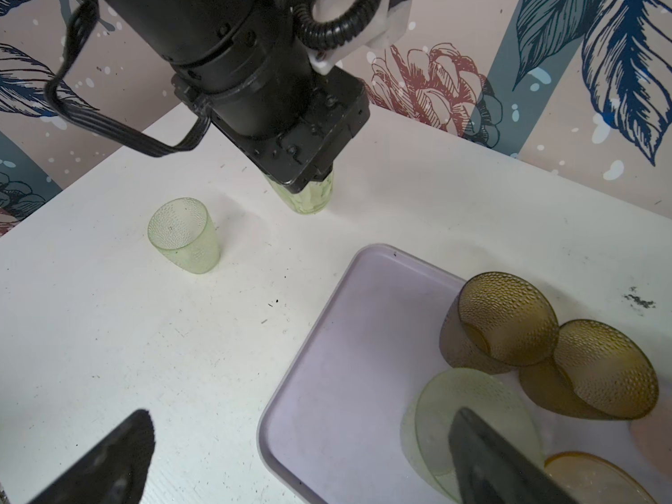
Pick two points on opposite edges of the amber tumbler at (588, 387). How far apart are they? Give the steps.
Real span ~ 8.1 cm
Edges: (563, 414), (632, 340)
Apparent span = sqrt((632 - 563)**2 + (414 - 340)**2) = 101 px
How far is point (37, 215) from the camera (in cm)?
49.4
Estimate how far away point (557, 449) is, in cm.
28.2
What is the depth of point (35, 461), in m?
0.318
